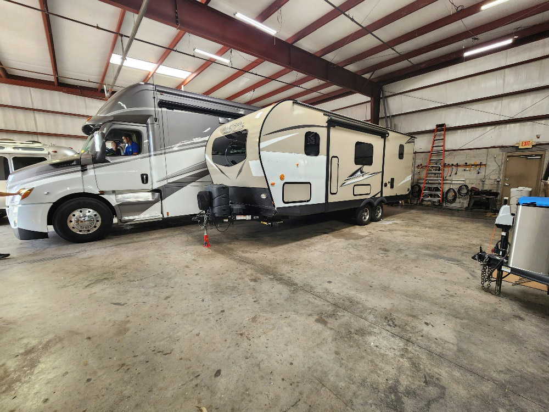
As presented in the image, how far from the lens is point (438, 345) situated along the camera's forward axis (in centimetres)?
186

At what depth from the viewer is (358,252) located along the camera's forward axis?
13.3ft

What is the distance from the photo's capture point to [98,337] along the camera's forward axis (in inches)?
76.7

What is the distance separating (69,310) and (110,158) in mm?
3356

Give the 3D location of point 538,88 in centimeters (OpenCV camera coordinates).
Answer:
(909, -405, 770)

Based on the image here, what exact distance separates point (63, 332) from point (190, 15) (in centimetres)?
742

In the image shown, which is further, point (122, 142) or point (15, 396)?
point (122, 142)

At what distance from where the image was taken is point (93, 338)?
6.35 ft

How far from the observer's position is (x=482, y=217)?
304 inches

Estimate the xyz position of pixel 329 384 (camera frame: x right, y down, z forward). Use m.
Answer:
(0.37, 1.20, 1.51)

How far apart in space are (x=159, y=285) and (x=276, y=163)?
8.34 ft

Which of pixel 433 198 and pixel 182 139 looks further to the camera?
pixel 433 198

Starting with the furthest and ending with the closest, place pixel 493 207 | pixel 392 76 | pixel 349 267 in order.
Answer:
pixel 392 76, pixel 493 207, pixel 349 267

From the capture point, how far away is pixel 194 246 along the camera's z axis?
14.4 ft

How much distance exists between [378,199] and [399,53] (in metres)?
6.38

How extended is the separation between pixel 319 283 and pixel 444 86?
11286 mm

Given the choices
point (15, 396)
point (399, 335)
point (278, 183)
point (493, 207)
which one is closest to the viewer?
point (15, 396)

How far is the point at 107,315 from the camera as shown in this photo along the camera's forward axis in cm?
226

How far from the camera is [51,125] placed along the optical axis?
36.9ft

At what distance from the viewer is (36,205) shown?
4.16m

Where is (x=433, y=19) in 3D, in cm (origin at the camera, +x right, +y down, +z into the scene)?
(495, -581, 698)

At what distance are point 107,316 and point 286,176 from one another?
3.10 m

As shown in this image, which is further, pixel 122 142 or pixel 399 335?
pixel 122 142
